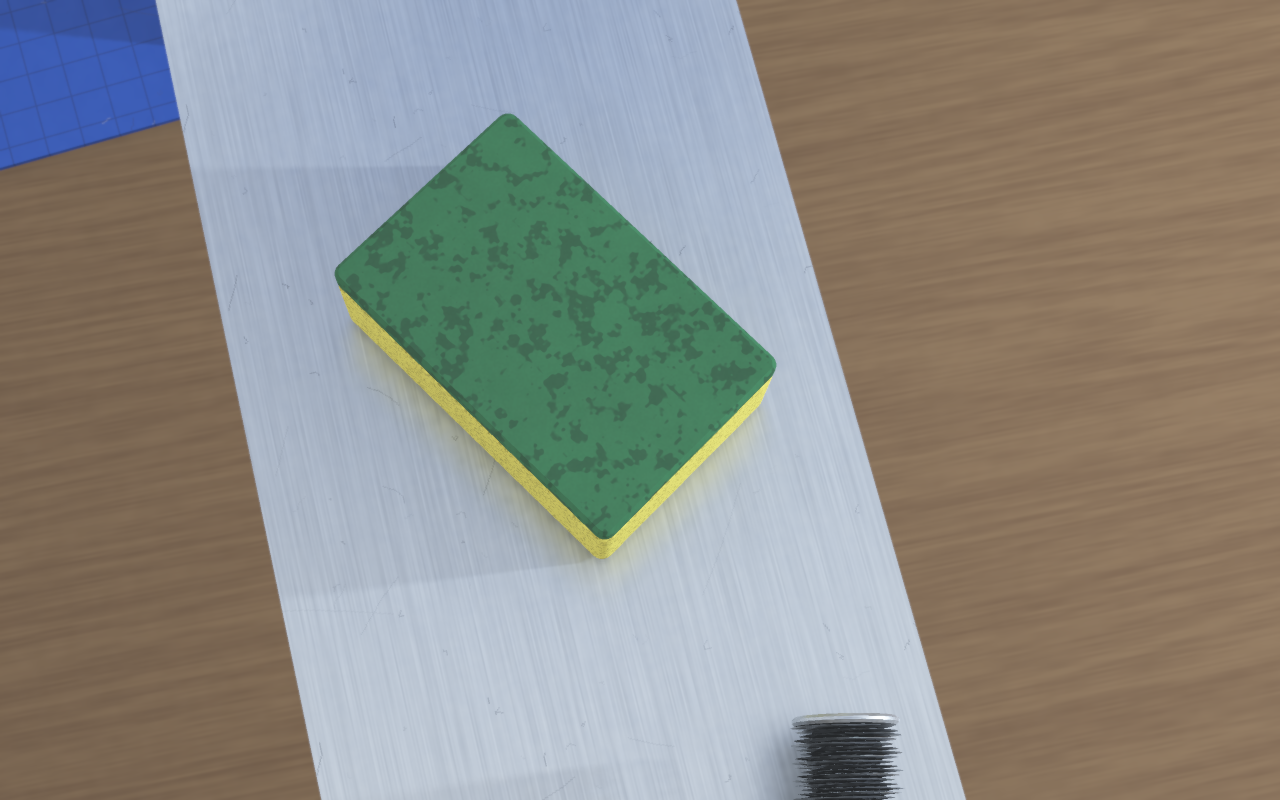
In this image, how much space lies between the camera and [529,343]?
1.446ft

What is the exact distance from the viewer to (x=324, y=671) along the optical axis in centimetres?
45.5

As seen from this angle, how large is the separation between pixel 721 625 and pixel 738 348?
0.07 metres

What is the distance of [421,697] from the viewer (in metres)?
0.46

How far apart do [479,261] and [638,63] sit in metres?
0.09

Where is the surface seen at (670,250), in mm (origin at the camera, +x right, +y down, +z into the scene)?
(8, -39, 486)

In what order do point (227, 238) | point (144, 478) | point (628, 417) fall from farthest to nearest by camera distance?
point (144, 478) → point (227, 238) → point (628, 417)

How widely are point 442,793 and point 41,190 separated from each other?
394mm

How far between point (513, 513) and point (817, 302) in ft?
0.32

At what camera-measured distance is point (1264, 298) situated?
29.65 inches

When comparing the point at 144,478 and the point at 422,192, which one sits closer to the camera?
the point at 422,192

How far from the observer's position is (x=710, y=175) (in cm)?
49.1

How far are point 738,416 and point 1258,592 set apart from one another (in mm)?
354

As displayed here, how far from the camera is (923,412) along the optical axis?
73.5cm

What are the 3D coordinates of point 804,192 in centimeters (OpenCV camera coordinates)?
(6.8, -8.5, 75.6)

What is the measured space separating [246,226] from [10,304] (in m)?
0.29

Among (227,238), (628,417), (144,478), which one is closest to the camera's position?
(628,417)

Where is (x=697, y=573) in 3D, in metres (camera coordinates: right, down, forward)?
(0.015, 0.044, 0.465)

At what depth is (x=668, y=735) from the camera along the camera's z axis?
45.5 cm

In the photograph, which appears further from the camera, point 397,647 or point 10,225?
point 10,225

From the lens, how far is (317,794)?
689 mm

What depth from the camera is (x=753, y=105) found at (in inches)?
19.56
